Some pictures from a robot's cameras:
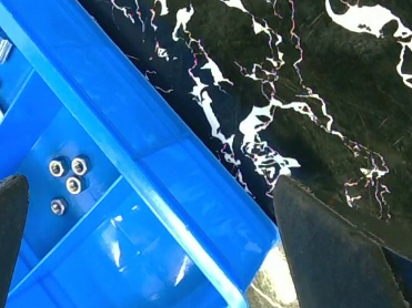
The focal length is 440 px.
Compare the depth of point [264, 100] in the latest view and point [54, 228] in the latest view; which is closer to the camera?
point [264, 100] in the latest view

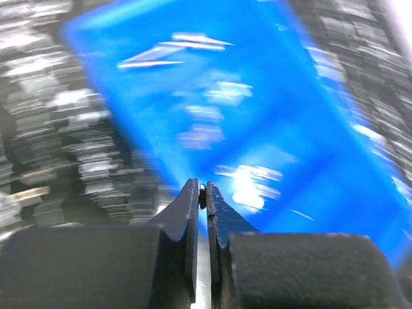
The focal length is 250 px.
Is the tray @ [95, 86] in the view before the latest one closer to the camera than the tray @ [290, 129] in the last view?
Yep.

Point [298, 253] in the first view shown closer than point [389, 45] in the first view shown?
Yep.

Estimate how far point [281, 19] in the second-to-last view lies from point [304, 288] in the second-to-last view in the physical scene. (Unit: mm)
164

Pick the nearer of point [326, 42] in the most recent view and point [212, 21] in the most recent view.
point [212, 21] in the most recent view

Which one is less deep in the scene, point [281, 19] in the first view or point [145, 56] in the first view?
point [281, 19] in the first view

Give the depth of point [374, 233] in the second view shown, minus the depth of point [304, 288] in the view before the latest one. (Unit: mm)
146

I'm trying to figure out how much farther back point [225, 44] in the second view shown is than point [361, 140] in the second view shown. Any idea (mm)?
45

